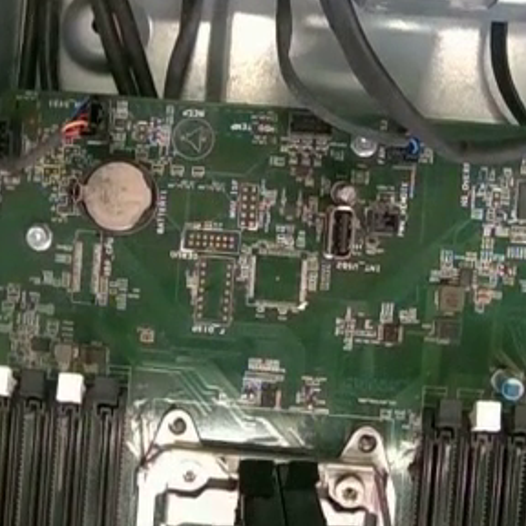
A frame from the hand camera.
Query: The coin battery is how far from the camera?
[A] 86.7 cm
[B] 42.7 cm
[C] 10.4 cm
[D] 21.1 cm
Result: [D]
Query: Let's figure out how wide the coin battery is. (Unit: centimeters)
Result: 2.0 cm
